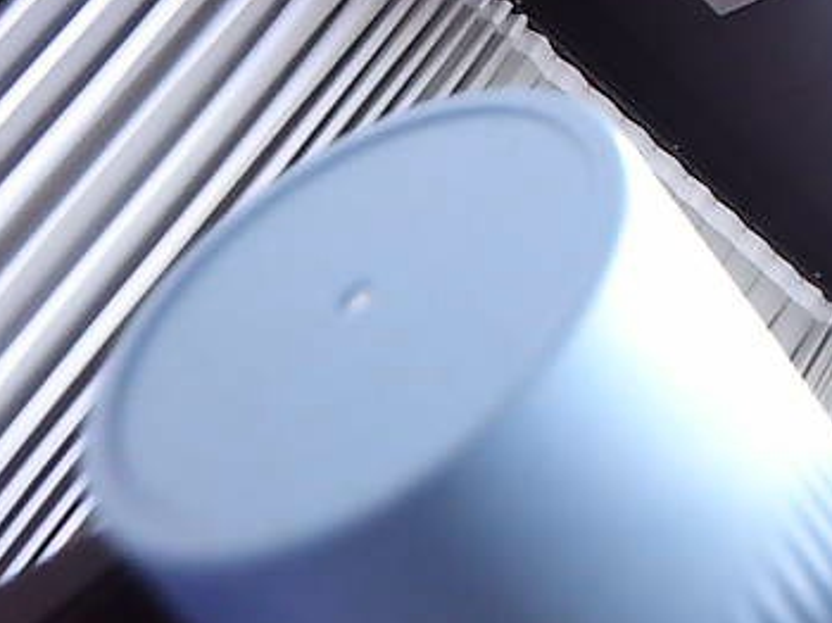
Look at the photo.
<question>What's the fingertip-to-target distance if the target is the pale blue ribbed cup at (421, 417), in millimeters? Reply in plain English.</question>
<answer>The pale blue ribbed cup at (421, 417) is 48 mm away.</answer>
